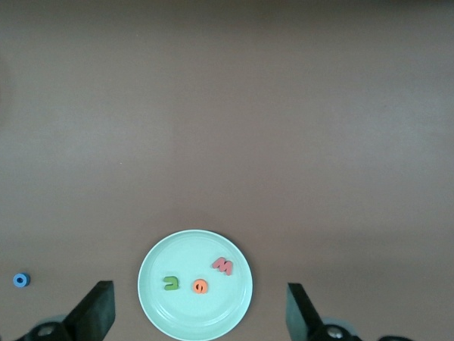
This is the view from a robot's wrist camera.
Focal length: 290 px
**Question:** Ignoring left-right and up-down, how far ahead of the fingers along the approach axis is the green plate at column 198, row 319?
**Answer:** Roughly 0.335 meters.

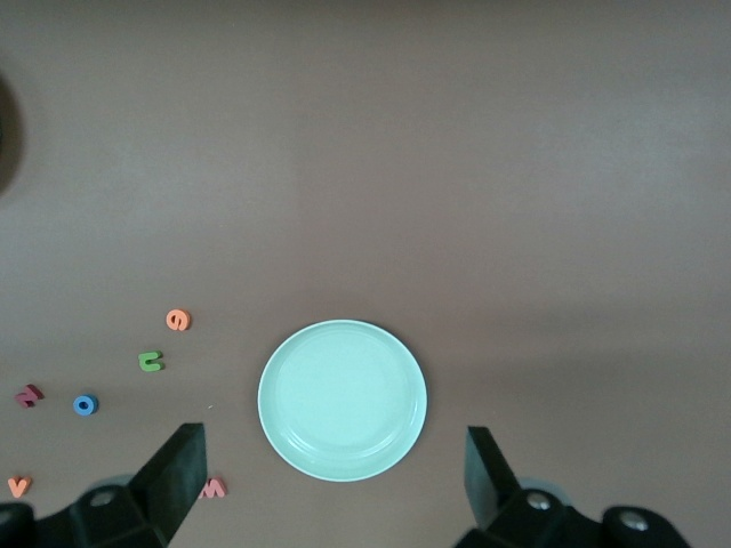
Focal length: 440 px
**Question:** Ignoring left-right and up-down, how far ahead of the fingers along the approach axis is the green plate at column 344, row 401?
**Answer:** Roughly 0.358 meters.

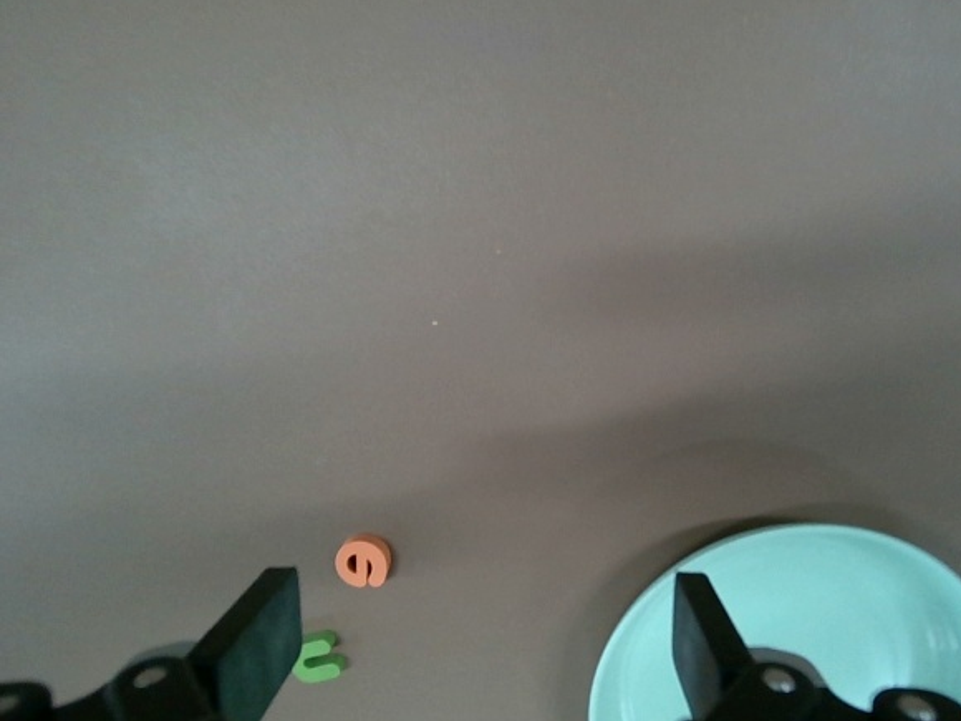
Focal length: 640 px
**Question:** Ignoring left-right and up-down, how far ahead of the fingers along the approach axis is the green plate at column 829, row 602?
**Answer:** Roughly 0.135 meters.

